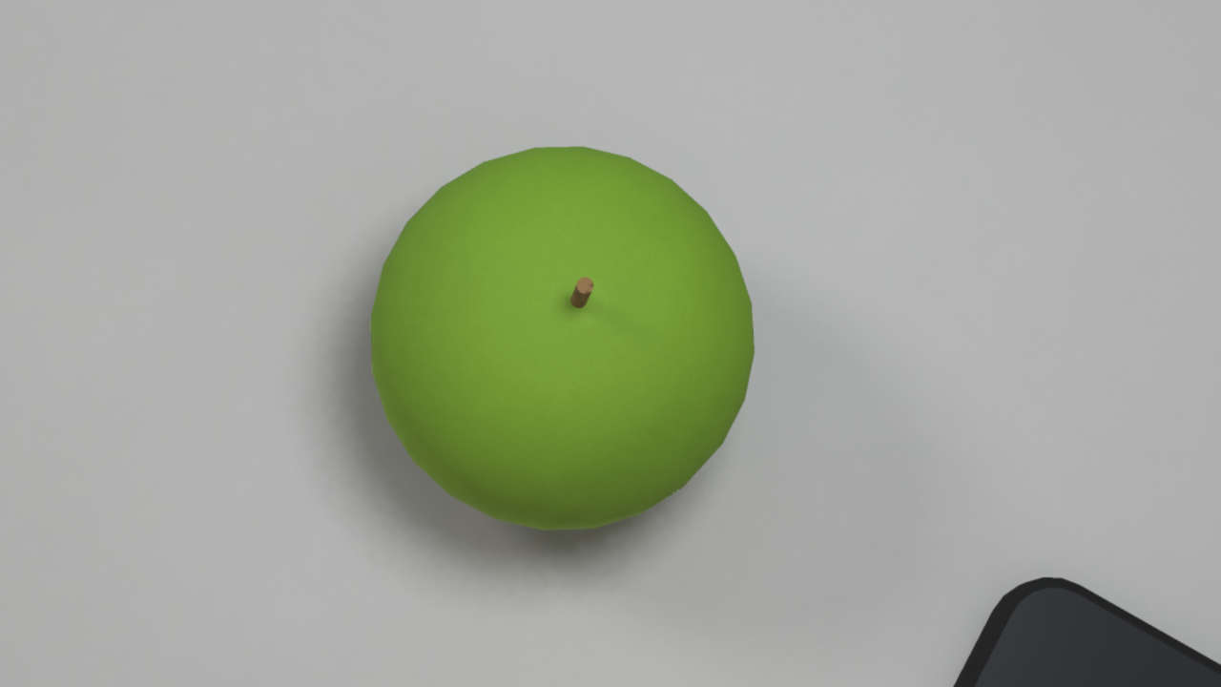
**Compute the depth of point (236, 144) in camera coordinates.
(A) 0.46 m (B) 0.22 m (C) 0.11 m**
A

**Please tell me the depth of point (257, 379) as seen from the camera.
(A) 0.45 m (B) 0.29 m**
A

**How far away does point (629, 167) sit from the point where this was shot?
(A) 0.42 m (B) 0.20 m**
A

**Quick one: depth of point (382, 509)?
(A) 0.45 m (B) 0.95 m**
A

**How far away does point (670, 401) sit from the point where this was shot?
(A) 1.20 m (B) 0.41 m (C) 0.70 m (D) 0.24 m**
B

